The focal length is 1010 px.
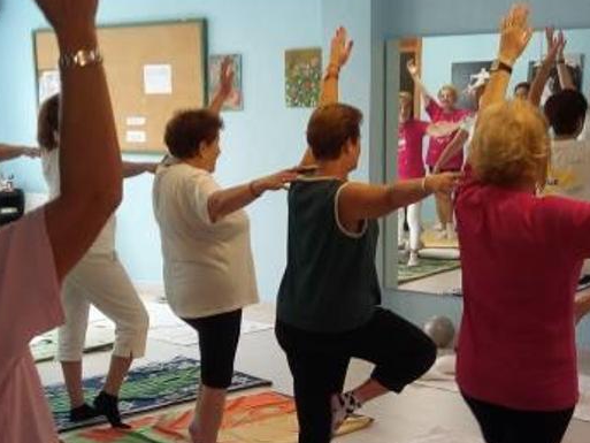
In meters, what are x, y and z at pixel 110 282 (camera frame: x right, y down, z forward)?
(-0.77, 0.26, 4.24)

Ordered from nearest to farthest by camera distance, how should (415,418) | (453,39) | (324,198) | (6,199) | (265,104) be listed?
1. (324,198)
2. (415,418)
3. (453,39)
4. (265,104)
5. (6,199)

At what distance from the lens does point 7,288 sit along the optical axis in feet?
3.94

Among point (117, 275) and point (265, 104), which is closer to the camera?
point (117, 275)

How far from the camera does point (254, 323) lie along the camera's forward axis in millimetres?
6706

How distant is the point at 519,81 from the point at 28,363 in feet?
16.0

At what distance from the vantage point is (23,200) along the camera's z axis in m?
9.16

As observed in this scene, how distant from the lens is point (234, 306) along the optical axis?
3.68 meters

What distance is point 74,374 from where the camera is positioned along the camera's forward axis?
4482 mm

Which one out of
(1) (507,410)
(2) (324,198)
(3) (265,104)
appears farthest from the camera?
(3) (265,104)

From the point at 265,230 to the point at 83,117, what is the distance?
6175 millimetres

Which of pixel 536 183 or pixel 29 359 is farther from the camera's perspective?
pixel 536 183

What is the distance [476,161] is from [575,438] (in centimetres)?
222

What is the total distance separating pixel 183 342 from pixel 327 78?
3091 mm

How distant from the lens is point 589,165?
198 inches

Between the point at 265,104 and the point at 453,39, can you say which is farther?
the point at 265,104

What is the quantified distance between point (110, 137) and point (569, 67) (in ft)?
15.4

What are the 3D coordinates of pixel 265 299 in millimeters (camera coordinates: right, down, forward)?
(-218, 570, 7383)

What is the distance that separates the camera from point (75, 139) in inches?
46.6

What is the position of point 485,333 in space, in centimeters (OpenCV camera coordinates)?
(47, 27, 248)

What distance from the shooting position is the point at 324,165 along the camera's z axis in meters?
3.11

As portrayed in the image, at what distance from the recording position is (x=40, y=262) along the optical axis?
1.20 metres

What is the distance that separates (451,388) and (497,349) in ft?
8.74
